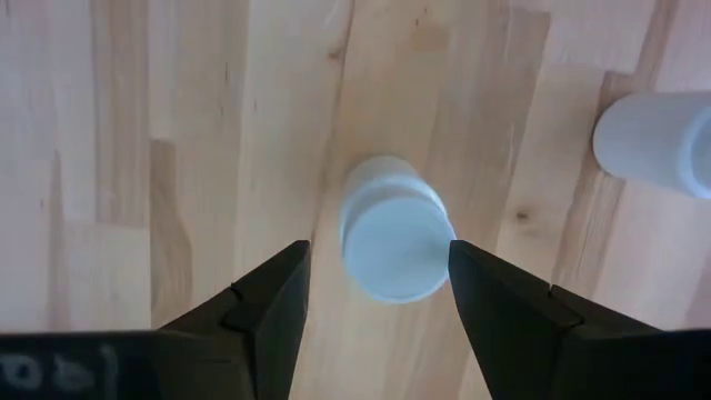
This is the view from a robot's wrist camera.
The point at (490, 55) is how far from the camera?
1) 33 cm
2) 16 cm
2
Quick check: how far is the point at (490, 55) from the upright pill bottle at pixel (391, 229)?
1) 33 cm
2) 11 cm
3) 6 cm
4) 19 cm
2
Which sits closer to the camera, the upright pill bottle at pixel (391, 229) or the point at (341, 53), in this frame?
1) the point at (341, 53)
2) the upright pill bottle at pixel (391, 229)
2
